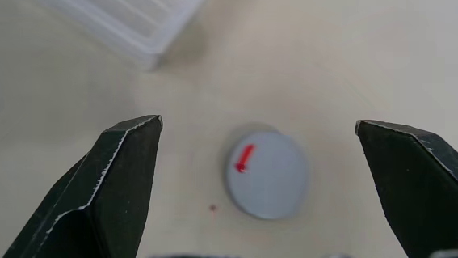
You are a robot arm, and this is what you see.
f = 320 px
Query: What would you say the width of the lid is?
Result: about 0.047 m
